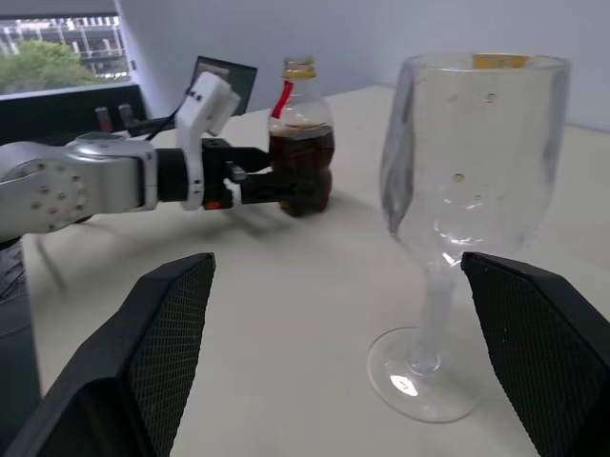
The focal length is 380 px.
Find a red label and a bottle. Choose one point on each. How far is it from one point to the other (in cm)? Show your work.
Red label: at (289, 85), depth ≈ 35.7 cm
Bottle: at (301, 135), depth ≈ 36.6 cm
Difference across the image ≈ 4.7 cm
Depth difference = 36.6 - 35.7 = 0.9 cm
Total distance = √(difference across the image² + depth difference²) = √(4.7² + 0.9²) = 4.8 cm
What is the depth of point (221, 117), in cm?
34.8
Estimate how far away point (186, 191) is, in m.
0.36
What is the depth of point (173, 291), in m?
0.07
